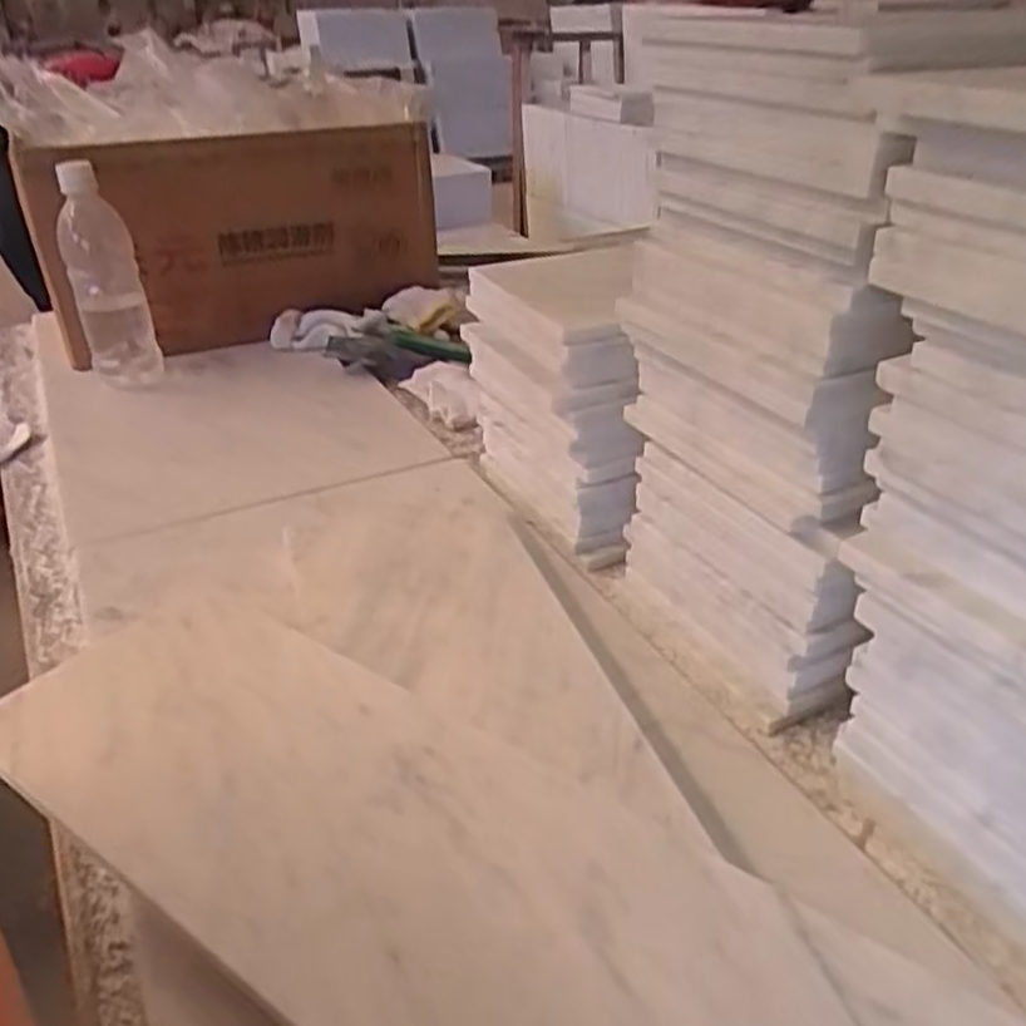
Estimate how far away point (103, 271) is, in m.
0.844
